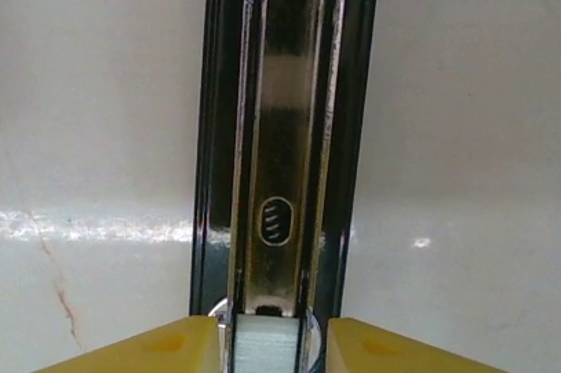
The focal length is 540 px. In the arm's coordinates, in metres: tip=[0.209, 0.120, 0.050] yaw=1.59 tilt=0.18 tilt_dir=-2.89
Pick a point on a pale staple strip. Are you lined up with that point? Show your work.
Pale staple strip: pixel (266, 370)
Going straight down, the gripper lands at: (274, 331)
Error right in the picture ≈ -0.001 m
Error up in the picture ≈ -0.008 m
Picture right, in the arm's axes = (cos(yaw), sin(yaw)) = (cos(1.59), sin(1.59)) = (-0.019, 1.000)
Picture up, in the arm's axes = (-sin(yaw), cos(yaw)) = (-1.000, -0.019)
Move = error right · picture right + error up · picture up = -0.001 · (-0.019, 1.000) + (-0.008) · (-1.000, -0.019) = (0.008, -0.001) m
Target = tip + move = (0.209, 0.120) + (0.008, -0.001) = (0.217, 0.119) m
Distance to move = √(0.008² + (-0.001)²) = 0.008 m
Lined up (within 0.02 m)? 0.008 < 0.02, so yes
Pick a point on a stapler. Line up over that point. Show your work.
Stapler: pixel (290, 68)
Going straight down, the gripper lands at: (274, 331)
Error right in the picture ≈ 0.003 m
Error up in the picture ≈ 0.047 m
Picture right, in the arm's axes = (cos(yaw), sin(yaw)) = (cos(1.59), sin(1.59)) = (-0.019, 1.000)
Picture up, in the arm's axes = (-sin(yaw), cos(yaw)) = (-1.000, -0.019)
Move = error right · picture right + error up · picture up = 0.003 · (-0.019, 1.000) + 0.047 · (-1.000, -0.019) = (-0.047, 0.002) m
Target = tip + move = (0.209, 0.120) + (-0.047, 0.002) = (0.162, 0.122) m
Distance to move = √((-0.047)² + 0.002²) = 0.047 m
Lined up before the move (within 0.02 m)? 0.047 ≥ 0.02, so no
